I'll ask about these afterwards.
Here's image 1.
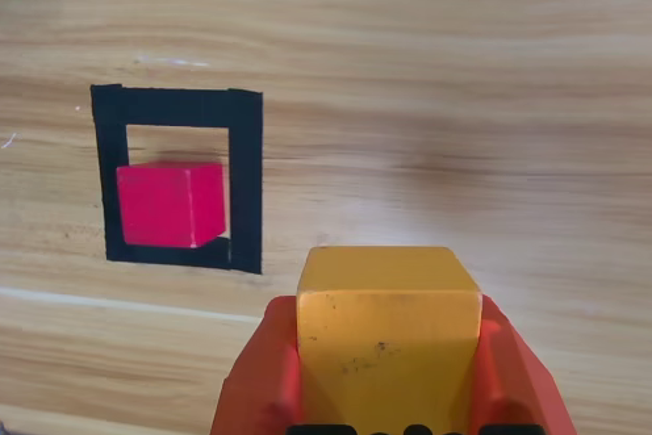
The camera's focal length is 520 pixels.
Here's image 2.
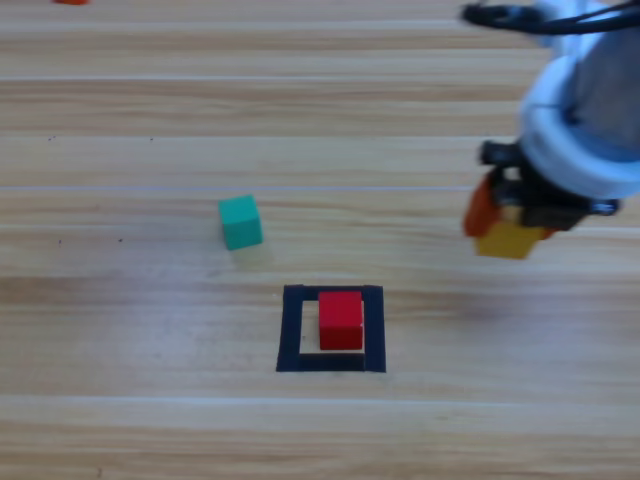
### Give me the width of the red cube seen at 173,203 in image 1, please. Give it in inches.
2 in.

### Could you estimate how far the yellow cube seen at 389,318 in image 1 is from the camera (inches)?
5 in.

